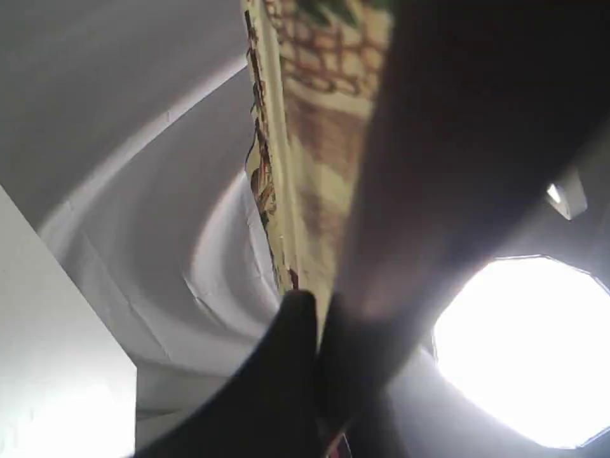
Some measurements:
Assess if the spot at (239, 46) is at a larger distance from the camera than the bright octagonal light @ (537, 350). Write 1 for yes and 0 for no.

0

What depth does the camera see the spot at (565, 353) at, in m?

I'd estimate 2.551 m.

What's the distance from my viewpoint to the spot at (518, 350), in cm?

I'd say 264.5 cm.

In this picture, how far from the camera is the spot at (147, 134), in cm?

The depth is 137.5 cm.

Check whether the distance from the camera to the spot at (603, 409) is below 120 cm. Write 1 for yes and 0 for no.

0

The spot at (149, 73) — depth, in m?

That's 1.255 m.

